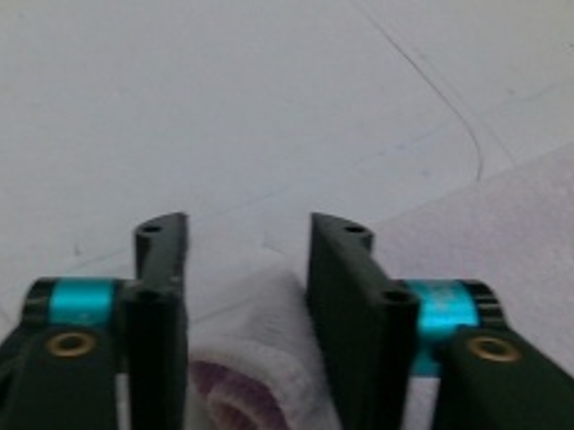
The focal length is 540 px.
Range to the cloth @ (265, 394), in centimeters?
Somewhere near 8.6cm.
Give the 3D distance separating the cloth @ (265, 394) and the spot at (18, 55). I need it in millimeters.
About 135mm apart.
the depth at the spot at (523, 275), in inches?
The depth is 5.8in.
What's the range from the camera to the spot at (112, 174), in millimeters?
I'd say 140mm.
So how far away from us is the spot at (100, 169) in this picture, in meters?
It's about 0.141m away.
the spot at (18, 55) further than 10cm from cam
Yep
